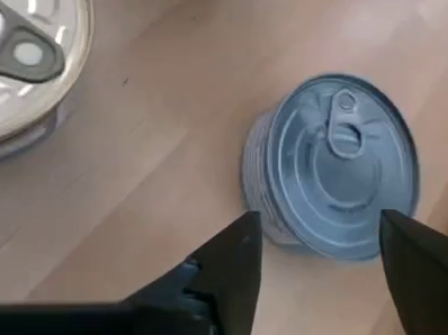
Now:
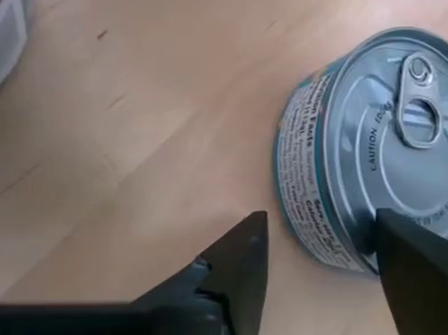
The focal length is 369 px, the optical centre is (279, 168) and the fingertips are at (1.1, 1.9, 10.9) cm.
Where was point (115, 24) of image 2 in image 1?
[137, 72]
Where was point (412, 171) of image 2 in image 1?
[341, 175]
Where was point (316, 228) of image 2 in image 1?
[268, 215]
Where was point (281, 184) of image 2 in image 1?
[245, 183]
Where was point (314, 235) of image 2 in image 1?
[271, 219]
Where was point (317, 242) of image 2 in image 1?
[274, 224]
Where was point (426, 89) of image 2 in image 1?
[351, 115]
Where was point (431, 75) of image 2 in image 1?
[356, 105]
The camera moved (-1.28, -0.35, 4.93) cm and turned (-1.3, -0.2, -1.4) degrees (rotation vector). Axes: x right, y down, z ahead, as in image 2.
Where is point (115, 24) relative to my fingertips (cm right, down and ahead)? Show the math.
Same point in image 1: (137, 72)
Lens distortion: small
Corrected for the turn = (137, 72) rotated by (1.3, 0.2, 1.4) degrees = (140, 60)
Shift in y = 60 − 24 = 36 px
Pixels from centre = 60 − 168 = -108 px
Depth = (focal length × move down − pixels from centre × move ahead) ÷ shift = (369 × (-0.35) − (-108) × 4.93) ÷ 36 = (-129.15 − (-532.44)) ÷ 36 = 403.29 ÷ 36 = 11.2 cm
Right of the camera = (x − centre x) × depth ÷ focal length = (115 − 279) × 11.2 ÷ 369 = -5.0 cm
Down from the camera = (y − centre y) × depth ÷ focal length = (24 − 168) × 11.2 ÷ 369 = -4.4 cm
Offset = (right, down, depth) − fingertips = (-5.0, -4.4, 11.2) − (1.1, 1.9, 10.9) = (-6.1, -6.3, 0.3) cm
Would the fingertips close on that exact spot? no
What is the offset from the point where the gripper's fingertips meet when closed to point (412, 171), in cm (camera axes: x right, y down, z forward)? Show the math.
Same point in image 1: (341, 175)
Lens distortion: small
Corrected for the turn = (341, 175) rotated by (1.3, 0.2, 1.4) degrees = (342, 168)
Shift in x = 342 − 412 = -70 px
Pixels from centre = 342 − 279 = 63 px
Depth = (focal length × move right − pixels from centre × move ahead) ÷ shift = (369 × (-1.28) − 63 × 4.93) ÷ (-70) = (-472.32 − 310.59) ÷ (-70) = -782.91 ÷ (-70) = 11.2 cm
Right of the camera = (x − centre x) × depth ÷ focal length = (412 − 279) × 11.2 ÷ 369 = 4.0 cm
Down from the camera = (y − centre y) × depth ÷ focal length = (171 − 168) × 11.2 ÷ 369 = 0.1 cm
Offset = (right, down, depth) − fingertips = (4.0, 0.1, 11.2) − (1.1, 1.9, 10.9) = (2.9, -1.8, 0.3) cm
Would the fingertips close on that exact spot? maybe
